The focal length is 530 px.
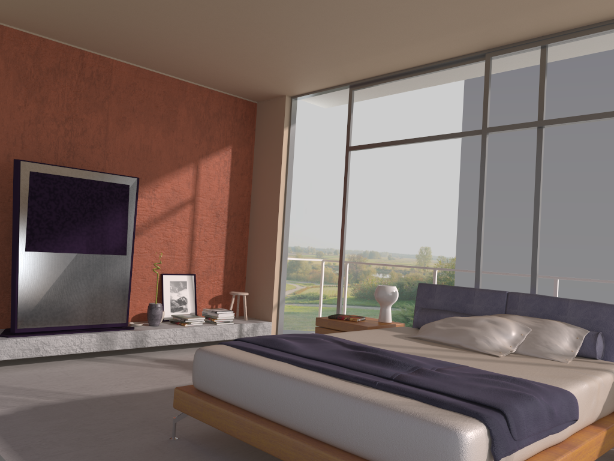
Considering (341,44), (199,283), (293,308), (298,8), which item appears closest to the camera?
(298,8)

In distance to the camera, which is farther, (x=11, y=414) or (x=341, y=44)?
(x=341, y=44)

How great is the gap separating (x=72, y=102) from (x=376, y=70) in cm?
320

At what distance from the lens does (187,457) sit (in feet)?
9.71

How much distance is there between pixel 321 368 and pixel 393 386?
44cm

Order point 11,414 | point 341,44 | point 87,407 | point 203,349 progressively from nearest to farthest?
1. point 203,349
2. point 11,414
3. point 87,407
4. point 341,44

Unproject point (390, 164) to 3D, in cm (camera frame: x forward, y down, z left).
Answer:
(2424, -299, -379)

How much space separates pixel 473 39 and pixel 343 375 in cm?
349

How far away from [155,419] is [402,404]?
2019 millimetres

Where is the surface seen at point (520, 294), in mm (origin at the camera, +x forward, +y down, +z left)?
(4174, 501, -1678)

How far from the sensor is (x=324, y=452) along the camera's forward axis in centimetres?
235

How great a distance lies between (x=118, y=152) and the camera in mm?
5850

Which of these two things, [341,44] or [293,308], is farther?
[293,308]

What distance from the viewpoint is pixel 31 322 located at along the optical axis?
4797 mm

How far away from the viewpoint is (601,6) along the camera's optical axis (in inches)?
158

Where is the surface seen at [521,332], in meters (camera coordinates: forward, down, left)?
(3.72, 0.71, -1.50)

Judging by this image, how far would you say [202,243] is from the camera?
21.8ft

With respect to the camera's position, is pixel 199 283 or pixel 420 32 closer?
pixel 420 32

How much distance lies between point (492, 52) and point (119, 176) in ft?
12.6

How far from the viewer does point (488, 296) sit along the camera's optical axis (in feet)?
14.3

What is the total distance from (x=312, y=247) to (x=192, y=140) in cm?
1745

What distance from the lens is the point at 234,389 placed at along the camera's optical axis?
288 centimetres

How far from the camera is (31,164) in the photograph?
16.0ft
